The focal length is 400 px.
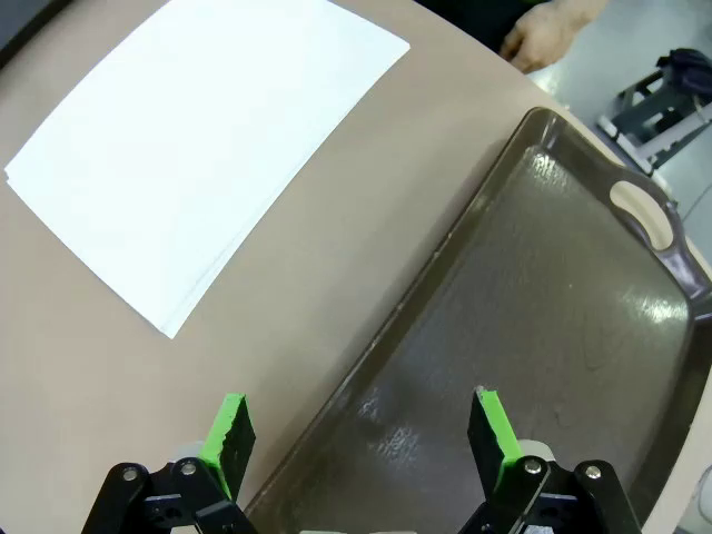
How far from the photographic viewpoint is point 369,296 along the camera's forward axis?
0.848 ft

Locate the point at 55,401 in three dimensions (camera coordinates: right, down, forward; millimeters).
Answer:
(-210, 84, 213)

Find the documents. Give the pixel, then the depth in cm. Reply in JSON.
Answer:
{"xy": [199, 145], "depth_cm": 26.0}

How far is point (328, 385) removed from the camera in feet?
0.802

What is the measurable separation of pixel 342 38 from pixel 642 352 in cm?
36.9

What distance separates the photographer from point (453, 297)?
261 mm

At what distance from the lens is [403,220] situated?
27.2 cm

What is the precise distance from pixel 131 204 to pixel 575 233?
1.096ft

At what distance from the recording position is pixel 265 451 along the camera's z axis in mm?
232

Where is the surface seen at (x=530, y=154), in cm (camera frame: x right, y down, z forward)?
(13.8, -10.1, 29.3)

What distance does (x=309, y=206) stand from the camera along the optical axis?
0.865ft

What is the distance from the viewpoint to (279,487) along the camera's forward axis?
0.713ft

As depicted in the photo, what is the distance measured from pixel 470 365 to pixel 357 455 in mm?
93

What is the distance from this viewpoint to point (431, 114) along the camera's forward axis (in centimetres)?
29.2

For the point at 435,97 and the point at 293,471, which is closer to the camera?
the point at 293,471

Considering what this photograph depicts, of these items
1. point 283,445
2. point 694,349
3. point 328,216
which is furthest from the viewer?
point 694,349

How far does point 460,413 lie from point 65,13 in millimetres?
518

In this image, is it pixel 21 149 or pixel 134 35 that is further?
pixel 134 35
